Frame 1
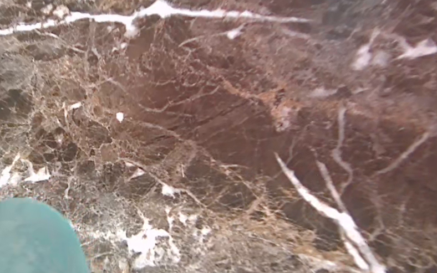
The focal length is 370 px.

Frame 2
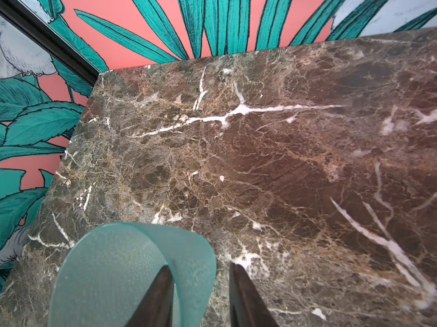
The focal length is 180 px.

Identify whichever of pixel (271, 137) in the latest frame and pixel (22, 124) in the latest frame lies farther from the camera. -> pixel (22, 124) in the latest frame
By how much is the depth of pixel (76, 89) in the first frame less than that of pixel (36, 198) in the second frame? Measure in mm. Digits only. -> 94
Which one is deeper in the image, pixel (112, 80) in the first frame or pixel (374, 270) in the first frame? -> pixel (112, 80) in the first frame
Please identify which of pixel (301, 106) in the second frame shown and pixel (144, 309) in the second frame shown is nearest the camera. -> pixel (144, 309) in the second frame shown
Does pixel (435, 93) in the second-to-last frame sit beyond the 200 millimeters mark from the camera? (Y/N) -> Y.
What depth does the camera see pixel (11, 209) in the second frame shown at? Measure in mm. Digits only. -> 323
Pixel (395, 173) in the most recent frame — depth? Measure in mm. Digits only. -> 163
